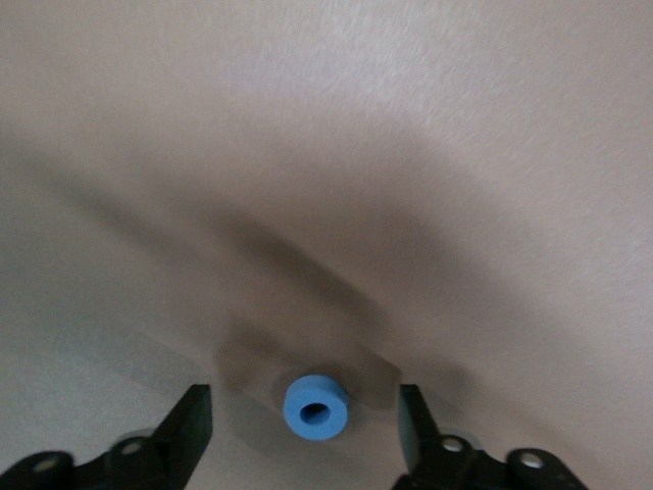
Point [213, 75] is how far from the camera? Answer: Around 0.122 m.
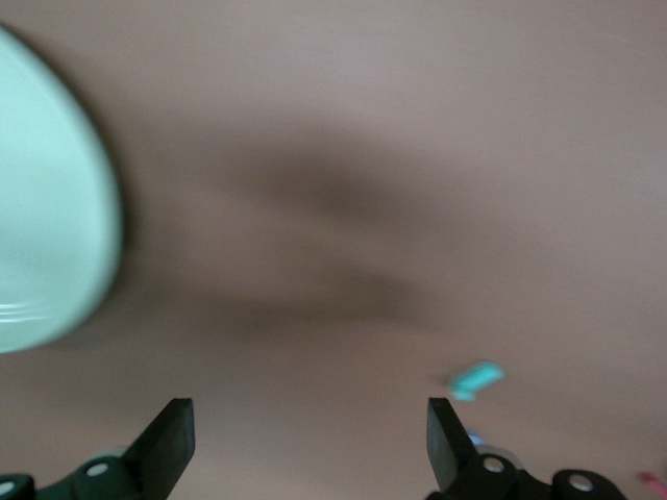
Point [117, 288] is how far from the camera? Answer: Around 0.259 m.
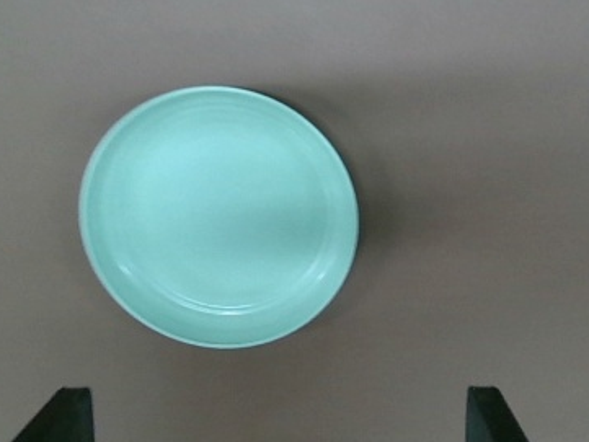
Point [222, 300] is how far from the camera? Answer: Around 0.501 m.
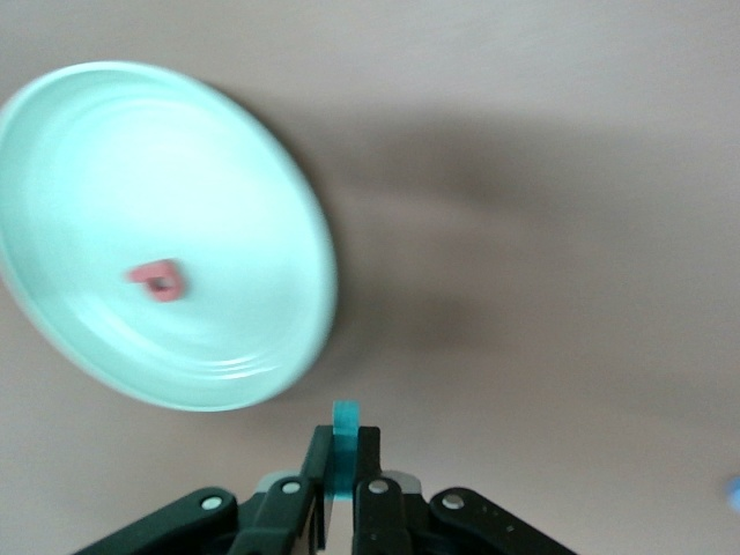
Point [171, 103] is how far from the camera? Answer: Around 0.220 m.
